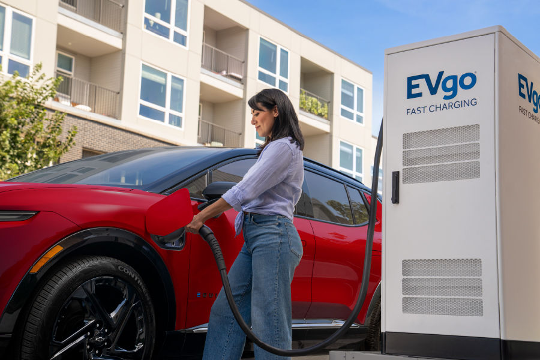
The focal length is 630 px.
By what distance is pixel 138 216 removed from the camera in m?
3.54

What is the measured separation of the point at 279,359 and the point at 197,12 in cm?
2187

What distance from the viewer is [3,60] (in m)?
17.3

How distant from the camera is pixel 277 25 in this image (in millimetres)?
28016

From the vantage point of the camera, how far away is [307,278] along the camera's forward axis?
4.40 metres

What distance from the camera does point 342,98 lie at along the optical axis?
105 ft

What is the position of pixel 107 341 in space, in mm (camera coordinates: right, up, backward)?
(-862, -856, -3355)

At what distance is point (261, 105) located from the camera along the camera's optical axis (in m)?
3.67

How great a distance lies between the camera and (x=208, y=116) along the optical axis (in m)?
26.7

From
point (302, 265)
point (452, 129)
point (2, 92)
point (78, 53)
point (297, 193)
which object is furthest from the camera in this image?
point (78, 53)

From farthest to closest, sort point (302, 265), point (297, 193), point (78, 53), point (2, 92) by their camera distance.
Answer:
point (78, 53), point (2, 92), point (302, 265), point (297, 193)

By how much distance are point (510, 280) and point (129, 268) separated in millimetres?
1953

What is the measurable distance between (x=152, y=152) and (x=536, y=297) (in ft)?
9.08

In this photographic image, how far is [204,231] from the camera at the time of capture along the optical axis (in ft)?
11.6

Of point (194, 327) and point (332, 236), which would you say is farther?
point (332, 236)

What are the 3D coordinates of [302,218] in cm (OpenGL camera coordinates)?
(24, -28, -464)

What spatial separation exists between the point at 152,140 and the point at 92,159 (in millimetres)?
16753

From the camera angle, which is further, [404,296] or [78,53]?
[78,53]

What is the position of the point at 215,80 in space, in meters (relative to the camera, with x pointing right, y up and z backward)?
(-2.10, 3.87, -24.53)

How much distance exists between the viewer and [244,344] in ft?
12.1

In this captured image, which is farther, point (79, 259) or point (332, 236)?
point (332, 236)

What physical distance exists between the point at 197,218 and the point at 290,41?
26018 mm

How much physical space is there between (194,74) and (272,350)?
20.7 metres
